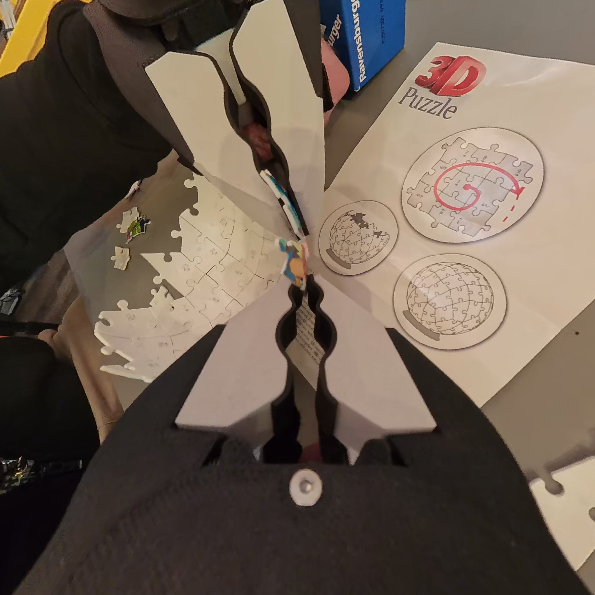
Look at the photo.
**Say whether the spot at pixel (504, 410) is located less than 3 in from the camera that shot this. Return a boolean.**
False

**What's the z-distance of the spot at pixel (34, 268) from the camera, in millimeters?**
It's 304 mm away.

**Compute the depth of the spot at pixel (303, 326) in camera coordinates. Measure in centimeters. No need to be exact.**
18 cm.

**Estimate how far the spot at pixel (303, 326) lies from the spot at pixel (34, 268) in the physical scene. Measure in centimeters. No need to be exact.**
Roughly 32 cm.

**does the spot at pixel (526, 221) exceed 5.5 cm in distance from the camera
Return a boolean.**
True

